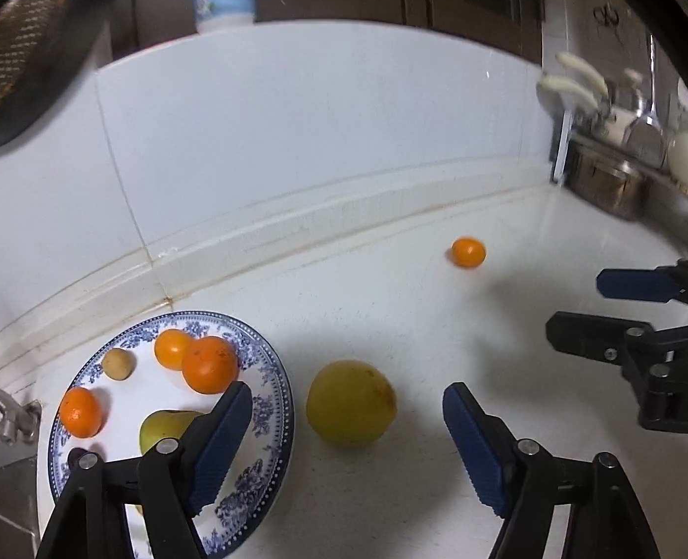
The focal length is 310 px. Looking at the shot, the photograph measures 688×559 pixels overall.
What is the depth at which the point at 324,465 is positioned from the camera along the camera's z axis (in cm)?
14.8

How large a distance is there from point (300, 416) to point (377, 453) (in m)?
0.053

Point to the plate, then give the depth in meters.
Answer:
[271,390], 0.180 meters

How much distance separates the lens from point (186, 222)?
0.868 feet

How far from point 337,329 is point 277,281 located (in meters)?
0.090

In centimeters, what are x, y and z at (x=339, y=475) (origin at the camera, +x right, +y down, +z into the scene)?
(-0.3, 10.8, 14.3)

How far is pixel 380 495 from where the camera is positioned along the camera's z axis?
0.132 meters

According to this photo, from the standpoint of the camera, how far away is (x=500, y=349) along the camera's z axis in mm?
205

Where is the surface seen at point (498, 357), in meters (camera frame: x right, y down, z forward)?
(0.114, 0.056, 0.199)

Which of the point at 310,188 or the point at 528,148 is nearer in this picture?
the point at 310,188

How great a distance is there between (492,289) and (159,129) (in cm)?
33.4

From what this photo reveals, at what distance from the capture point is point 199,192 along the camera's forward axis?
25.7 centimetres

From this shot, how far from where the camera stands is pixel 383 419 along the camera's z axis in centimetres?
14.0

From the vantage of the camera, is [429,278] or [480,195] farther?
[480,195]

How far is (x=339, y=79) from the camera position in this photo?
0.853ft

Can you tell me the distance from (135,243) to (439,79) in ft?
1.271

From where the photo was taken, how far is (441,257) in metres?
0.305

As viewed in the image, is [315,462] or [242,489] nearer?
[242,489]
